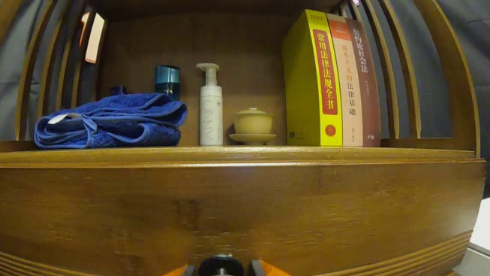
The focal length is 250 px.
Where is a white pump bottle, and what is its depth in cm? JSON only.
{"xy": [211, 92], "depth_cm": 50.8}
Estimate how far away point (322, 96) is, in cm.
37.6
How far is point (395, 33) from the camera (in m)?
0.28
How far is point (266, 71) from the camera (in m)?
0.55
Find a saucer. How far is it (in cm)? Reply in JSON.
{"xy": [254, 139], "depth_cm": 50.2}
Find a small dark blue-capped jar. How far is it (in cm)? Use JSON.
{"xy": [167, 73], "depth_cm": 49.2}
